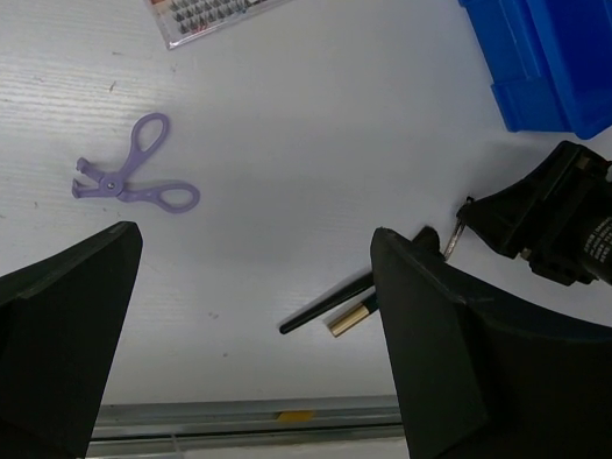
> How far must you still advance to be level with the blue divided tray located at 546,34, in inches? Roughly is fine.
Roughly 9 inches ahead of the tips.
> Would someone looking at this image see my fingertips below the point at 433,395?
No.
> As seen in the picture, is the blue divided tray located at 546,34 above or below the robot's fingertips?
The blue divided tray located at 546,34 appears above the robot's fingertips in the picture.
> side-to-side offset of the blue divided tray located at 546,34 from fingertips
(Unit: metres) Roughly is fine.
Probably 0.22 metres right.
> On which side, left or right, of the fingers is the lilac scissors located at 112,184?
That's left.
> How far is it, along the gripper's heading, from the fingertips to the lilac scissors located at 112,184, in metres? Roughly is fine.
Something like 0.15 metres.
